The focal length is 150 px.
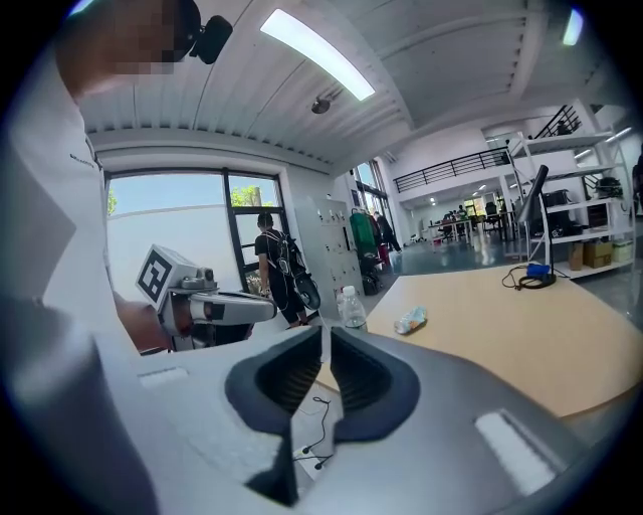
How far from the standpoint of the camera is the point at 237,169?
1.91m

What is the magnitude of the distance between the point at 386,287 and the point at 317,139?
2.84 m

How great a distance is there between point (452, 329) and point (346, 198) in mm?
3417

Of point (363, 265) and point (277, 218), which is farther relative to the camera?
point (363, 265)

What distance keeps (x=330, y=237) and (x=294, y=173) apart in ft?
4.31

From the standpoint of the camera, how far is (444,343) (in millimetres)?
343

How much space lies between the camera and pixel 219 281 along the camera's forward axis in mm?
1681

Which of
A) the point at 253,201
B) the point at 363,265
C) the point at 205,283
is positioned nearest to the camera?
the point at 205,283

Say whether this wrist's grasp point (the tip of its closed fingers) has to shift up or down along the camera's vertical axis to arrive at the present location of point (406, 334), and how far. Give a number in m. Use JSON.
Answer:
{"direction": "down", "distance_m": 0.216}

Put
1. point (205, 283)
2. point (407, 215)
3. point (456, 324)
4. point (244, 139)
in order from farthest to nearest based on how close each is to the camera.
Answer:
point (407, 215), point (244, 139), point (456, 324), point (205, 283)

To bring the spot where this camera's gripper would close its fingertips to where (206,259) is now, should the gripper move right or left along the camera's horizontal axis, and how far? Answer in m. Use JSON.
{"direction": "left", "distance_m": 1.469}

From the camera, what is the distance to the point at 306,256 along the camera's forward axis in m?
2.32

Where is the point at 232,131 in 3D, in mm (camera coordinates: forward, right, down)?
(1440, -1193, -1576)

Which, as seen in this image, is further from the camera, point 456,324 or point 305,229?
point 305,229

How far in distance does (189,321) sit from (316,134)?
8.791 feet

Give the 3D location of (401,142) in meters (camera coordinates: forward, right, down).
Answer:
(2.086, 1.271, -1.912)

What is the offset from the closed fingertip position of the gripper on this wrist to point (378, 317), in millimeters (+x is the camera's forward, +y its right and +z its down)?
(511, 233, 218)

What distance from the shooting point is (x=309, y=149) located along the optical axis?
235.2 cm

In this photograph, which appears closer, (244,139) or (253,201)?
(244,139)

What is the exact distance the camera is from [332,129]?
193.0 cm

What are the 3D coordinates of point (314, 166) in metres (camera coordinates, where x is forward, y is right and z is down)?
(2.688, -0.219, -1.704)

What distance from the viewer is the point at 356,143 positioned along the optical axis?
239.2 cm

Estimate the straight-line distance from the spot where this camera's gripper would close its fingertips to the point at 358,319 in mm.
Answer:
315

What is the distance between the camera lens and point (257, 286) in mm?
2035

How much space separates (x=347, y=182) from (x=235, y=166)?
2.61 meters

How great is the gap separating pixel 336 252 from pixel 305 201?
0.87 m

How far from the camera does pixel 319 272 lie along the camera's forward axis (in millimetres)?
2197
